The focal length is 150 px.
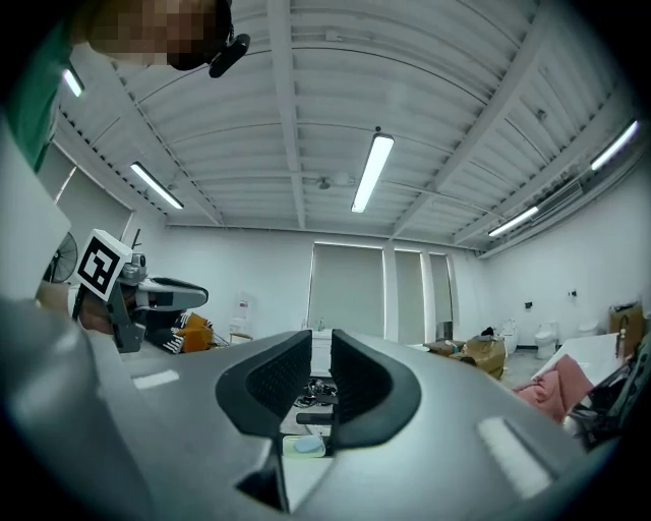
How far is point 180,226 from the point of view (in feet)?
10.089

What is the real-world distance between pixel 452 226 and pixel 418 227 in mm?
780

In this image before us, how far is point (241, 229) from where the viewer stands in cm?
310.6

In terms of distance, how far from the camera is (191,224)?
2.884m

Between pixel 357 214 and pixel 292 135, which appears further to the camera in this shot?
pixel 357 214

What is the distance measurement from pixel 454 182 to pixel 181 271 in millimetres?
5297

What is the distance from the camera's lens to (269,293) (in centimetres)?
270.3

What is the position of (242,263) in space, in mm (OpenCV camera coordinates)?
(-1579, 161, 2857)

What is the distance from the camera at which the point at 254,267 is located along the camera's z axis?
2848 millimetres

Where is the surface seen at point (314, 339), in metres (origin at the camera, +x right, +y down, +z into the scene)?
(-0.105, 1.226, 2.063)

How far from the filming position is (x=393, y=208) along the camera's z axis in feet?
7.990

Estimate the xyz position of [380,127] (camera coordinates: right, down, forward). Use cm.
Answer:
(58.6, -126.7, 121.4)

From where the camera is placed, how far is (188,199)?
7.638ft

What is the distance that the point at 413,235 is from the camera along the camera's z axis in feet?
9.734

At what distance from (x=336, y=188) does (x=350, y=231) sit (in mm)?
1026

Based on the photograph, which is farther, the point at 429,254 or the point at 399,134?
the point at 429,254

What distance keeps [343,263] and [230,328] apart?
2.367 m

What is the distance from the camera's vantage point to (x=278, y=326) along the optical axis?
98.81 inches

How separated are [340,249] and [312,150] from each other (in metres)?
1.992

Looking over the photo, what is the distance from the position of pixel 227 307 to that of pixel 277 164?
2600 mm

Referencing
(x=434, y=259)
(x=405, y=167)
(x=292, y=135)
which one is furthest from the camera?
(x=434, y=259)

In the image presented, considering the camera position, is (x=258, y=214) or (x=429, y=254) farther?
(x=429, y=254)

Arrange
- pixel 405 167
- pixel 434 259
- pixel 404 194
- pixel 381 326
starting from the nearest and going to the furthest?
1. pixel 405 167
2. pixel 404 194
3. pixel 381 326
4. pixel 434 259
